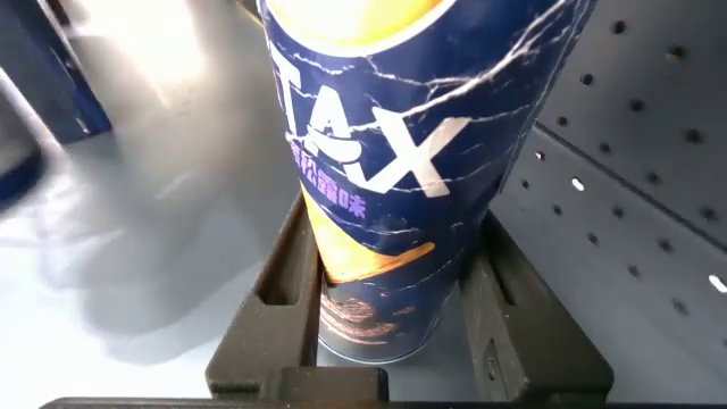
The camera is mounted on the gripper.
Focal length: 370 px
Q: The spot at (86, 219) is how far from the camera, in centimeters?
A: Close to 21.8 centimeters.
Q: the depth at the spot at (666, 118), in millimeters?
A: Roughly 149 millimeters from the viewpoint.
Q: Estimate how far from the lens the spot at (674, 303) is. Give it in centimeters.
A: Depth: 18.1 centimeters.
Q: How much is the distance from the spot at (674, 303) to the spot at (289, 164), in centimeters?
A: Around 23.4 centimeters.
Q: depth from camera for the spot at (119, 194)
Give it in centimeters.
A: Roughly 23.3 centimeters from the viewpoint.
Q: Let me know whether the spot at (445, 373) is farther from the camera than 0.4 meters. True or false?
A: false
